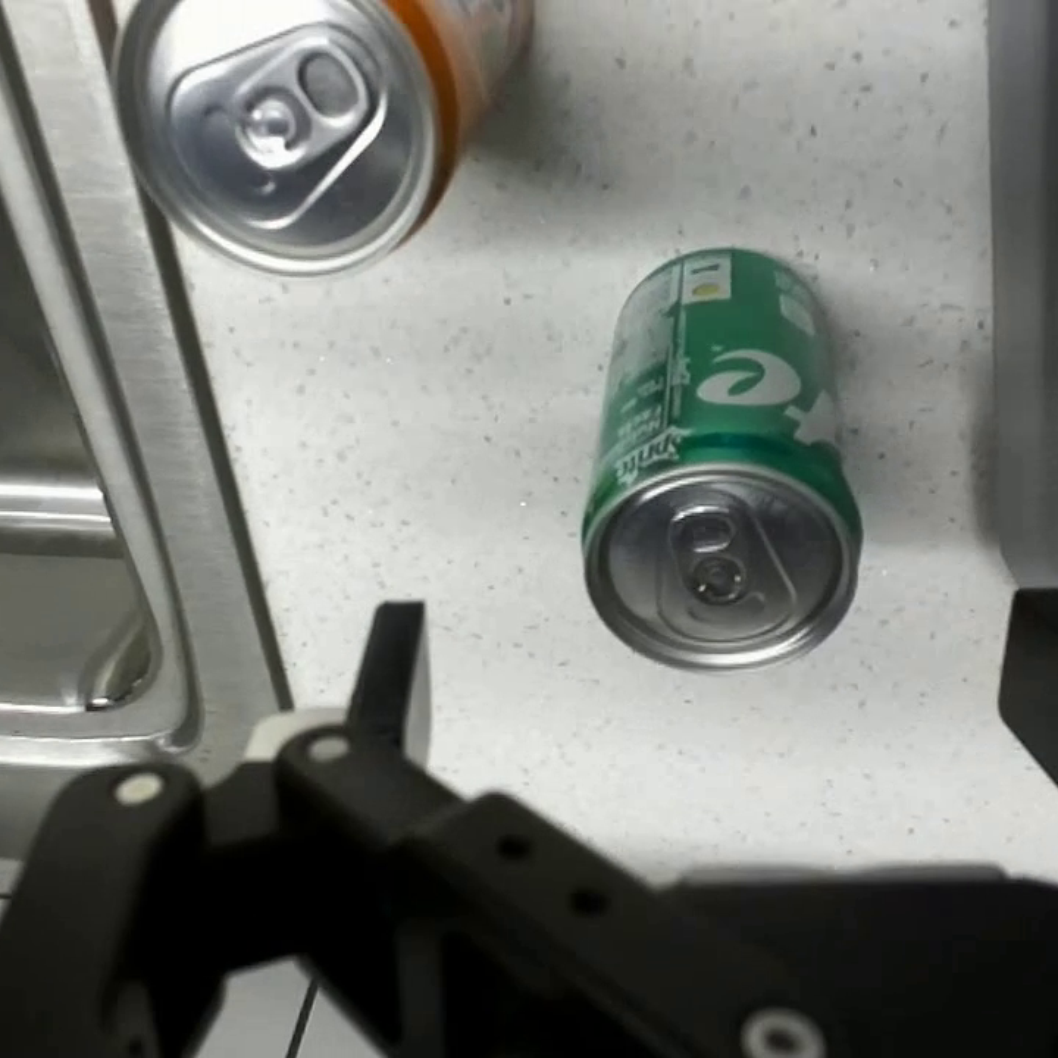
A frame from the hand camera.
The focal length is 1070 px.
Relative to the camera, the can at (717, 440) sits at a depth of 8 inches.
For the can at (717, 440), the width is 2 inches.
